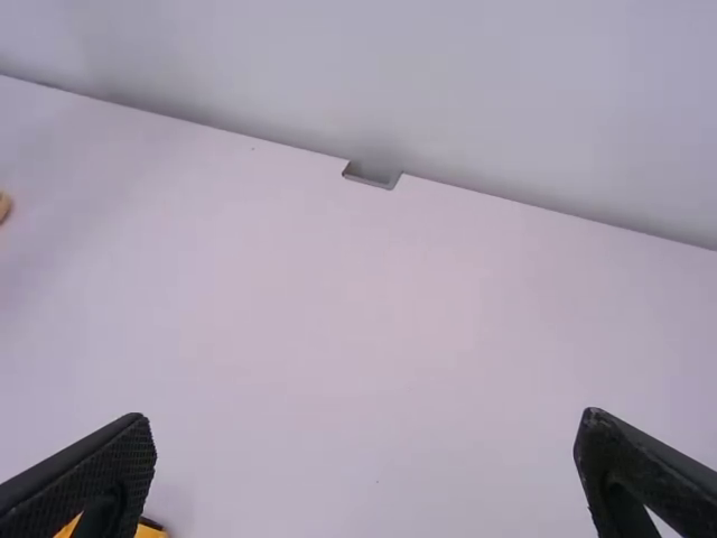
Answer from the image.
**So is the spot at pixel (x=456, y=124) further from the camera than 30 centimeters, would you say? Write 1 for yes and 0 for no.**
1

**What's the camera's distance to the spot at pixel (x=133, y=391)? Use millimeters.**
~362 millimeters

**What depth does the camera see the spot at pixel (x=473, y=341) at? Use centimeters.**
~37.6 centimeters

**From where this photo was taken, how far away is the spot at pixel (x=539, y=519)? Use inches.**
~11.6 inches

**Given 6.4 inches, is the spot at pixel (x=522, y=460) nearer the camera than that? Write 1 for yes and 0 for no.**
0

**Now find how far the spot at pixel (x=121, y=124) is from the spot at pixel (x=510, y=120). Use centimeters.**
~50.0 centimeters

